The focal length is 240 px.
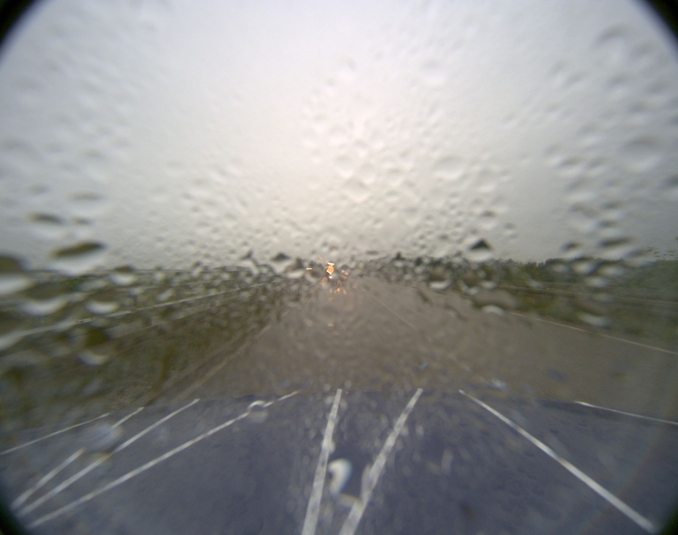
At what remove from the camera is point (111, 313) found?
724 cm

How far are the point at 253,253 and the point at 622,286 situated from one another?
1619 centimetres

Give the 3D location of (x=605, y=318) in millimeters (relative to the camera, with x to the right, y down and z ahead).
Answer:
(6560, 1192, 5882)

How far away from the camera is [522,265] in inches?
630

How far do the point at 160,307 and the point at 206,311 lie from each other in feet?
14.6

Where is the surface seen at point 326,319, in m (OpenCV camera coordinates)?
(-0.46, 1.62, 7.75)

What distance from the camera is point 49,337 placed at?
5194mm

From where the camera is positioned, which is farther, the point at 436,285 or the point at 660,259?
the point at 436,285

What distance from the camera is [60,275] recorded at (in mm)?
12706

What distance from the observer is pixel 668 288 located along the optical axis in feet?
21.8

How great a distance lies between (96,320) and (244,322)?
406 cm

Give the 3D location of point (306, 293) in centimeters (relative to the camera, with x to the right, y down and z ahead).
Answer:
(-227, 155, 1591)

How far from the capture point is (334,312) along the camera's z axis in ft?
29.4

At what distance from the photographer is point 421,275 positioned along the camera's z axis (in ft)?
72.8

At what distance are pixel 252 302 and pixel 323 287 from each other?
13.1 m

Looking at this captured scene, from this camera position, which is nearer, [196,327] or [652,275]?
[196,327]

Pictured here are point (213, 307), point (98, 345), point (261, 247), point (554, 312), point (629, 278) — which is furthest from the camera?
point (261, 247)

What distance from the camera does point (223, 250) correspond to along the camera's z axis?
1346 cm

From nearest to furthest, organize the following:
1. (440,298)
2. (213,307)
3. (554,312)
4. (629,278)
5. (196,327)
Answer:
(196,327)
(213,307)
(554,312)
(629,278)
(440,298)

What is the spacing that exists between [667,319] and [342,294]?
1191 cm

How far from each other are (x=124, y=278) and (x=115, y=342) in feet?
16.7

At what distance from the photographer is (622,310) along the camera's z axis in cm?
561

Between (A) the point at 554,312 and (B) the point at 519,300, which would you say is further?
(B) the point at 519,300
